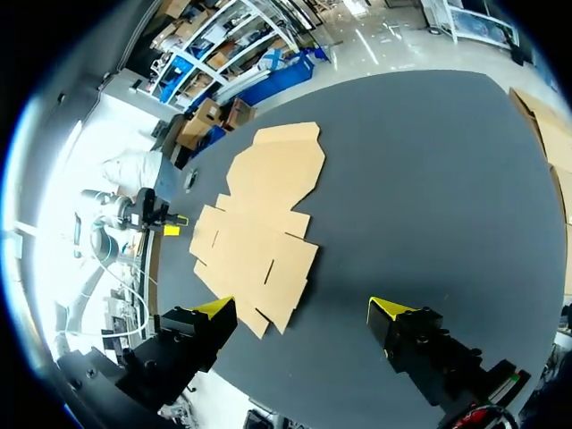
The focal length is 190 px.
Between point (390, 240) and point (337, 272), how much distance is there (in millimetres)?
81

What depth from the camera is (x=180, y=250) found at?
1.719 ft

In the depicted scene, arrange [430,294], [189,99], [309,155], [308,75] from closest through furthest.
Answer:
[430,294] < [309,155] < [308,75] < [189,99]

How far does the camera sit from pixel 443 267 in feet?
0.562

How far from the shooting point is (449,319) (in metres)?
0.150

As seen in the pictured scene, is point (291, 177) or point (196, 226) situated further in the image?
point (196, 226)

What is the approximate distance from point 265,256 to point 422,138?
321 millimetres

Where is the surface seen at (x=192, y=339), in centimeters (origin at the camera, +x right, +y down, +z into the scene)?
(-4.7, 4.8, 6.3)

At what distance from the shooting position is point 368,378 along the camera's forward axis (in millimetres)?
178

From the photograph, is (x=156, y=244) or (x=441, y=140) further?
(x=156, y=244)

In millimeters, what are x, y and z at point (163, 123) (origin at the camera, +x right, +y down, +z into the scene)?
(-2372, -1834, 2223)

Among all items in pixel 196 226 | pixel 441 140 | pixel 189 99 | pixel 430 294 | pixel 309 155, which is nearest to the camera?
pixel 430 294

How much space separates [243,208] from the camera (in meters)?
0.379

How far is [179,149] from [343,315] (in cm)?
240.0

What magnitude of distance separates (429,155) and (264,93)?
7.847 feet

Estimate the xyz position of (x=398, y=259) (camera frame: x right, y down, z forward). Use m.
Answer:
(0.120, 0.037, 0.206)

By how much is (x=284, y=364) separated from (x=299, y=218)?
0.241 meters

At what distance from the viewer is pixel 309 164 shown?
313 millimetres

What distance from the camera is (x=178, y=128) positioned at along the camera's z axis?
163.1cm

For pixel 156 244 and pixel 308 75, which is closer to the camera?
pixel 156 244

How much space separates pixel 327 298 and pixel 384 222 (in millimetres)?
127

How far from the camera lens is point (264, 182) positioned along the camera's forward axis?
0.363 m

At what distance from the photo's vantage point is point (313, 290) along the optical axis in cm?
25.6
